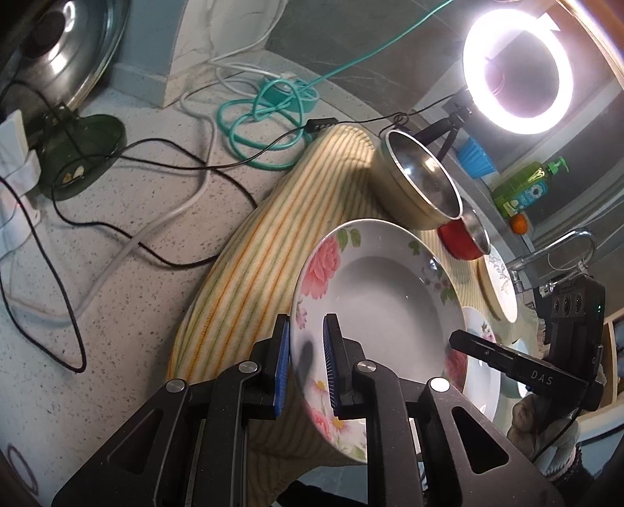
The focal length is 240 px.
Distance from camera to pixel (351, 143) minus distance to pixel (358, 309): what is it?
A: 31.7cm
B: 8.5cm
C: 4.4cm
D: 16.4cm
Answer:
D
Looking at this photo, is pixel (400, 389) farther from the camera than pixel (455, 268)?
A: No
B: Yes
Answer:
A
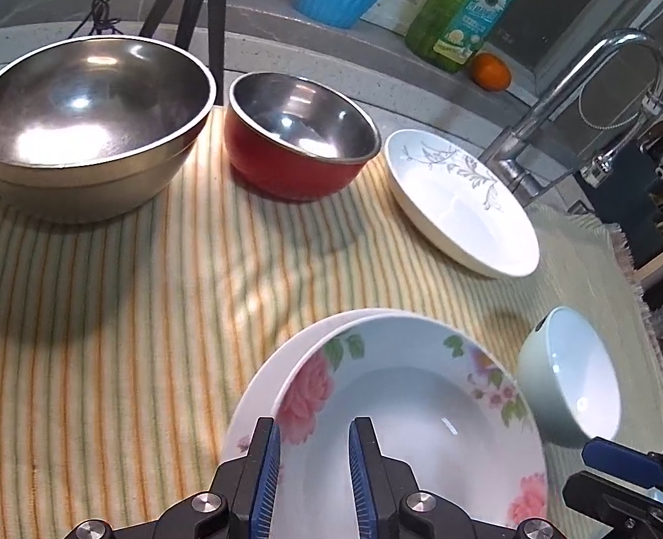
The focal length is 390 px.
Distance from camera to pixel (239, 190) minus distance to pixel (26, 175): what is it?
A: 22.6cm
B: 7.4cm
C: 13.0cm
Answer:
C
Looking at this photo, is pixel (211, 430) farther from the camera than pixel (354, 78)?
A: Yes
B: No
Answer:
B
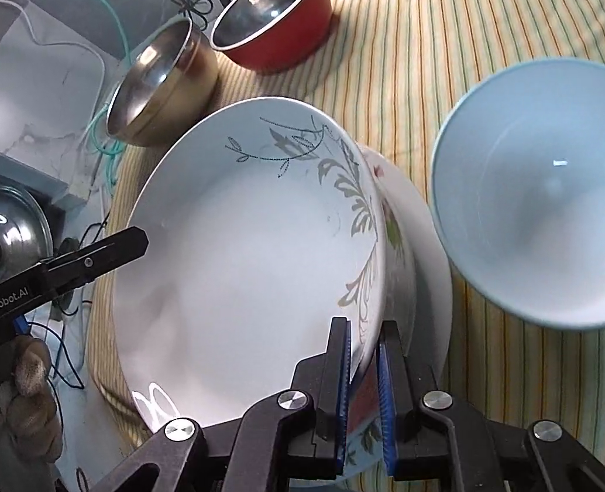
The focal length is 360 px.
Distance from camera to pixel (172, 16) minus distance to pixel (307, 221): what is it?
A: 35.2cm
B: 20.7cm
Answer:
A
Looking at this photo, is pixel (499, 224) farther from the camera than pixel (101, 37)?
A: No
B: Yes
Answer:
A
